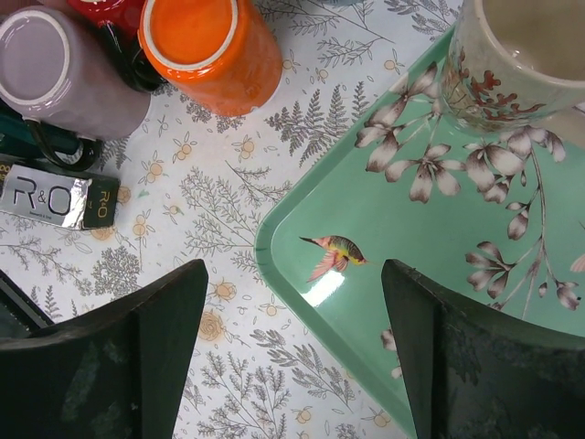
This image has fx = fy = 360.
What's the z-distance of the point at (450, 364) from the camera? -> About 8.5 centimeters
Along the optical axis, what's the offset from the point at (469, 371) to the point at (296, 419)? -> About 24.7 centimeters
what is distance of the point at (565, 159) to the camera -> About 27.3 centimeters
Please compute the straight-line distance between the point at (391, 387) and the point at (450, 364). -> About 24.6 centimeters
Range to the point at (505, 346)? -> About 6.3 centimeters
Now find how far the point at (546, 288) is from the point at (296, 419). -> About 23.7 centimeters
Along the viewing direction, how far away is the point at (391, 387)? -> About 30.3 centimeters
